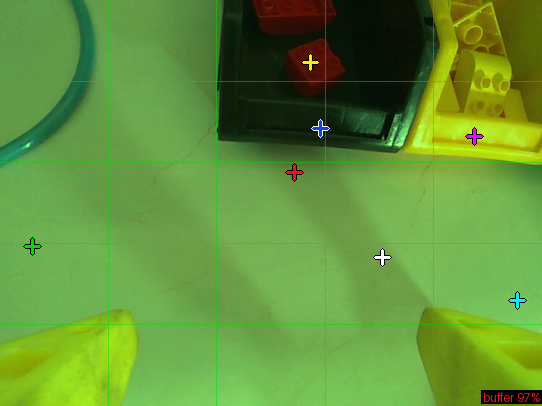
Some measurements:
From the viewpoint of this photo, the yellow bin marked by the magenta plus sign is 22.3 centimeters away.
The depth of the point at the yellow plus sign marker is 23.5 centimeters.
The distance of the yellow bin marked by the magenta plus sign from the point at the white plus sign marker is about 10.3 centimeters.
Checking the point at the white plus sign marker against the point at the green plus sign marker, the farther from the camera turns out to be the point at the white plus sign marker.
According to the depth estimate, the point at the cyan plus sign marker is 23.4 centimeters from the camera.
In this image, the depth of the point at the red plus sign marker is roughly 23.0 centimeters.
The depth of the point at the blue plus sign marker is 20.5 centimeters.
